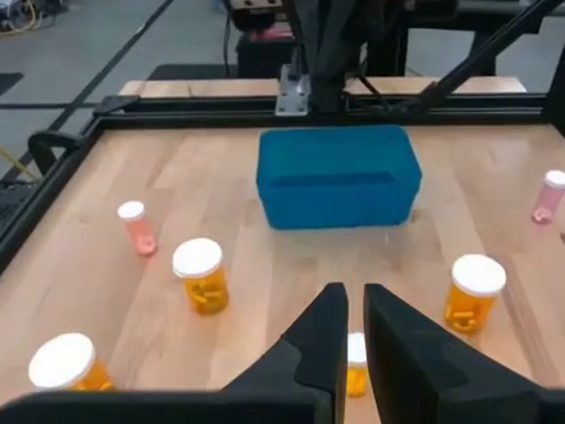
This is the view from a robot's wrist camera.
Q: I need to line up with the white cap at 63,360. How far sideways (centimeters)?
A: left 20 cm
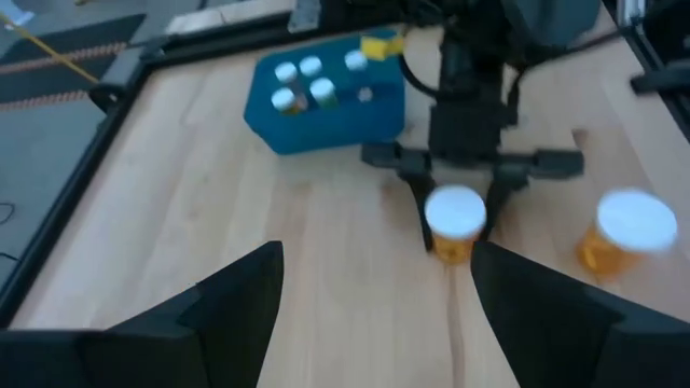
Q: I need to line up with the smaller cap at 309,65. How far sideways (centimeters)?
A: left 6 cm
